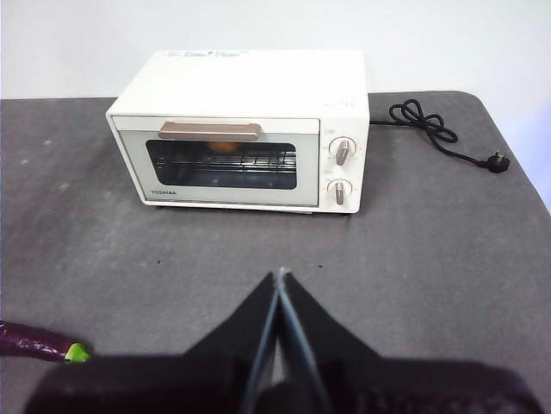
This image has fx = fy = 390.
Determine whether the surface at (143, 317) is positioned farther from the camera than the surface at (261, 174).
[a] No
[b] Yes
a
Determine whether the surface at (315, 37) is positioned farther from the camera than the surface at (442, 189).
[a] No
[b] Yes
b
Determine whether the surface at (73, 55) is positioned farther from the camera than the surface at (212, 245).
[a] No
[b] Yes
b
